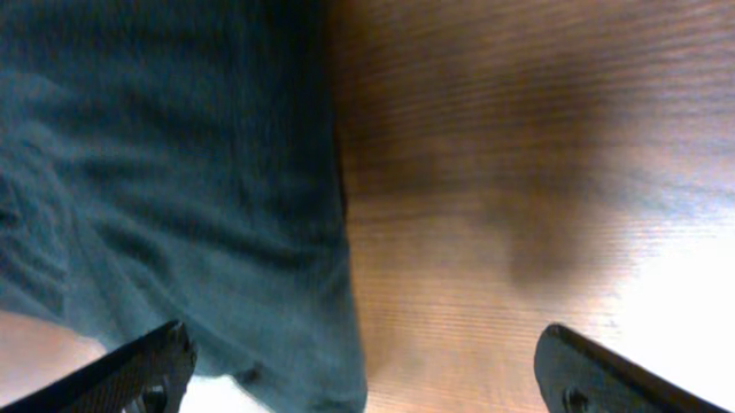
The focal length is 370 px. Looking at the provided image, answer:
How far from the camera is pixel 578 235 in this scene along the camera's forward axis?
0.329ft

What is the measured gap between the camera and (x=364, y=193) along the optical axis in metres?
0.124

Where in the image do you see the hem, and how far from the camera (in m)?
(335, 231), 0.131 m

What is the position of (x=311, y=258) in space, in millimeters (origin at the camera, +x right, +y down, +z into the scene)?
(-18, 18, 129)

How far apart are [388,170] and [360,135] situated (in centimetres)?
1.4

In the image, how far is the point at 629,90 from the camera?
8.6cm

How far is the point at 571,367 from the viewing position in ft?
0.263

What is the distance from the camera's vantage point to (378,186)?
4.77 inches

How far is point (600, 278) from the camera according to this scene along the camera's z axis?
101mm

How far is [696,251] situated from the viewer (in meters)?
0.090

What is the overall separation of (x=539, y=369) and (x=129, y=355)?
0.309ft

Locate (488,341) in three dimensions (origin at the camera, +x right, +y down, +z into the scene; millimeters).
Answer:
(41, 44, 121)

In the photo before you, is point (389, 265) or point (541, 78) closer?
point (541, 78)

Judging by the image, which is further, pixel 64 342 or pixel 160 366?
pixel 64 342

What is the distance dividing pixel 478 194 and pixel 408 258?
0.032 m

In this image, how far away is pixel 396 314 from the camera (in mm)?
133

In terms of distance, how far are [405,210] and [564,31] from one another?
6.3cm

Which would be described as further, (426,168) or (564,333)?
(426,168)
